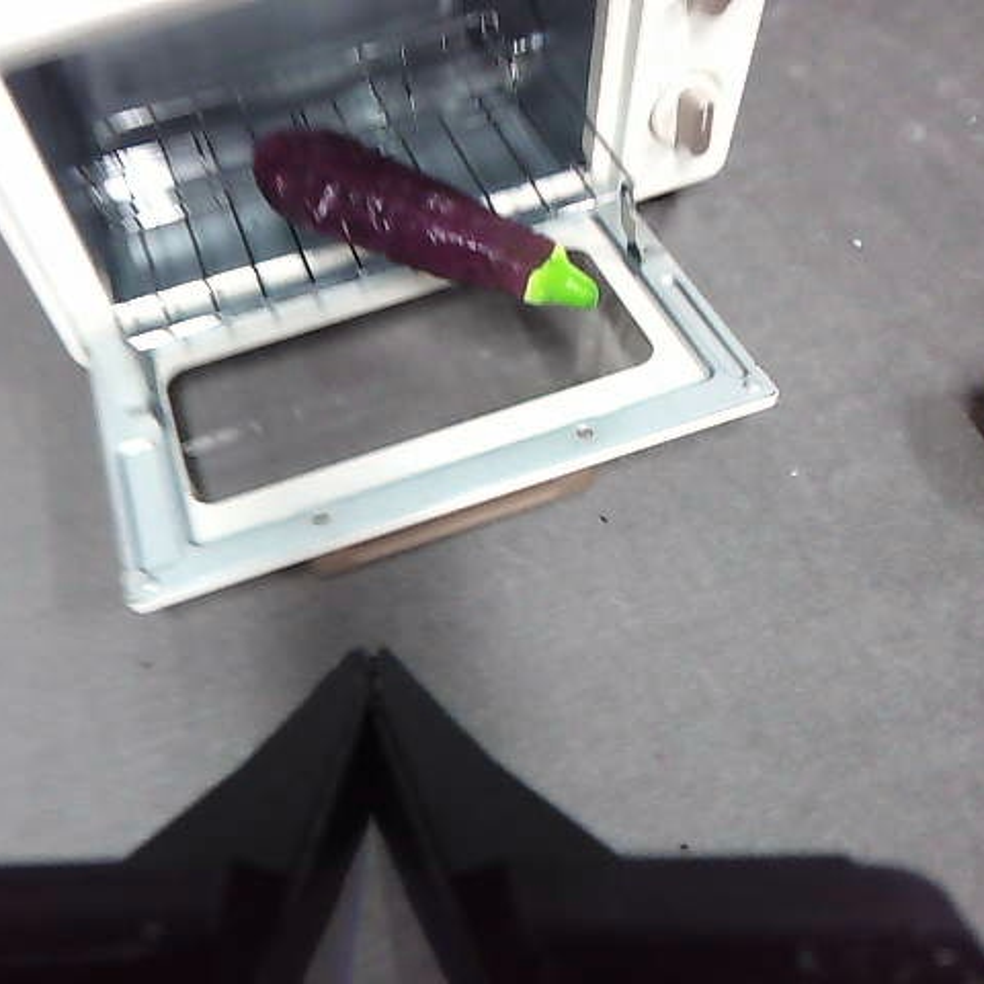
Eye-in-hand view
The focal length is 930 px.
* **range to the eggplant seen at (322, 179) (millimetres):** 420
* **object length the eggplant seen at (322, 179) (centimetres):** 16.7
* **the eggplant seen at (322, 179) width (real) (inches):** 1.5
